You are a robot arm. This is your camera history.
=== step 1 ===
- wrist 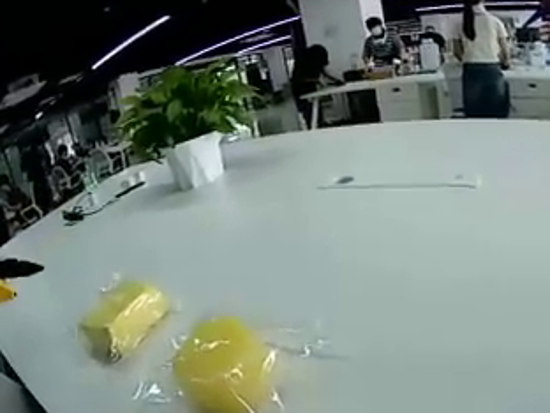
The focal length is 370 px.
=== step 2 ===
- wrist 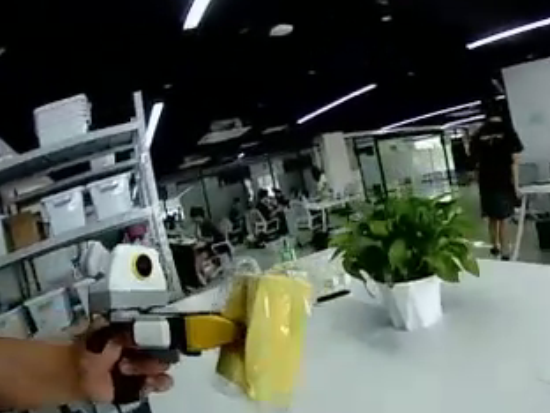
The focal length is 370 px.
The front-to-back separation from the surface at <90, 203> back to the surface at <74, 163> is 443 millimeters.
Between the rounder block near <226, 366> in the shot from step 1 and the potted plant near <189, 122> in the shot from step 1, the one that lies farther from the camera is the potted plant.
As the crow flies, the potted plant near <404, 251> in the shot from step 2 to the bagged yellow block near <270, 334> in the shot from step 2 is 565 millimeters.
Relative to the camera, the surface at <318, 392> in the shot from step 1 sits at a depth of 244 millimeters.
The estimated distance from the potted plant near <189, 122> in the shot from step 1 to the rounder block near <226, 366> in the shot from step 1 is 760 millimeters.
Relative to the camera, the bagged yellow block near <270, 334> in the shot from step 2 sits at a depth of 236 millimeters.
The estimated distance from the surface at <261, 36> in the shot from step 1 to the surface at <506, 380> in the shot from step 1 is 6455 millimeters.
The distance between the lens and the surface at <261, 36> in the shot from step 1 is 5882 millimeters.
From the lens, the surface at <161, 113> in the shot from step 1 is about 882 millimeters away.
